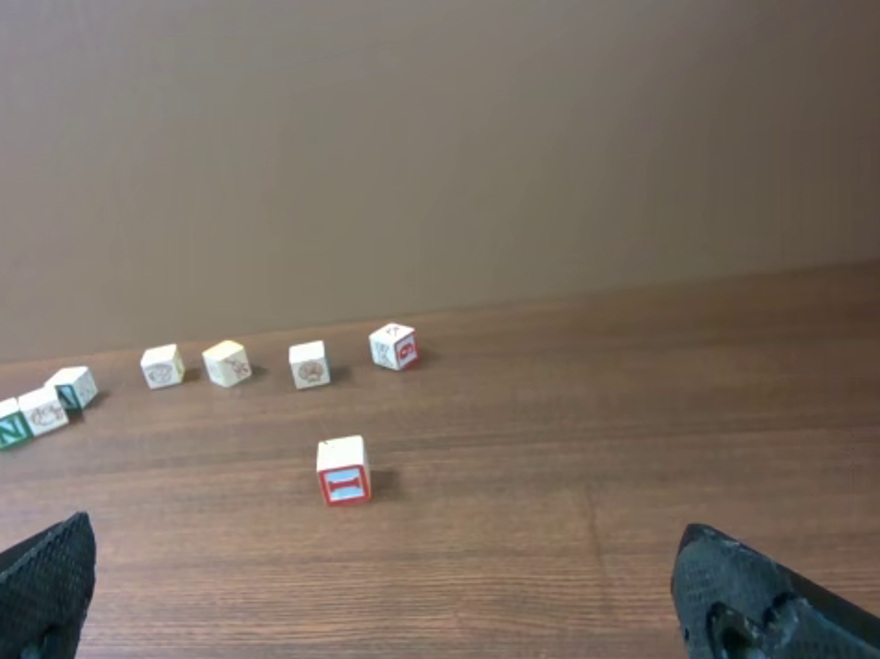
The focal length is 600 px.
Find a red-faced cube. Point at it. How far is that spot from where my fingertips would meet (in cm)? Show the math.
Where the fingertips would meet: pixel (383, 552), depth ≈ 9.5 cm
Red-faced cube: pixel (393, 341), depth ≈ 51.8 cm
Forward = object depth - fingertip depth = 51.8 - 9.5 = 42.3 cm
Right of the fingertips ≈ 0.8 cm
Down from the fingertips ≈ -2.7 cm
Distance = sqrt(forward^2 + right^2 + down^2) = sqrt(42.3^2 + 0.8^2 + (-2.7)^2) = 42.4 cm
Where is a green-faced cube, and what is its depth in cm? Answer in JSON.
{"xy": [6, 424], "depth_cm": 51.0}
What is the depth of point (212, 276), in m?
0.63
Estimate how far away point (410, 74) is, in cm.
52.6
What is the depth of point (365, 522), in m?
0.36
